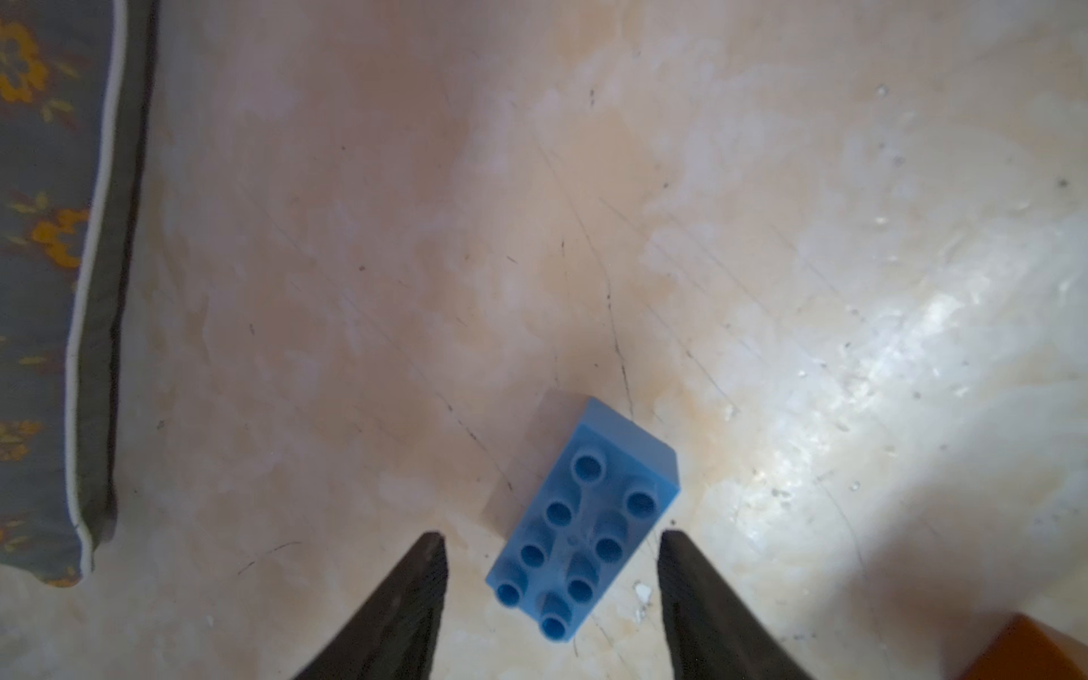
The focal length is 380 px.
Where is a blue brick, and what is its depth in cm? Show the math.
Pixel: (582, 518)
Edges: (526, 613), (644, 430)
Apparent span = √((644 - 526)² + (613 - 430)²) = 218 px
Real span ≈ 6.7 cm
Depth = focal length × real span / apparent span = 380 × 6.7 / 218 = 11.7 cm
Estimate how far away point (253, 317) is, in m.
0.150
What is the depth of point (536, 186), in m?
0.114
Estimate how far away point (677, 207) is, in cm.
10.5
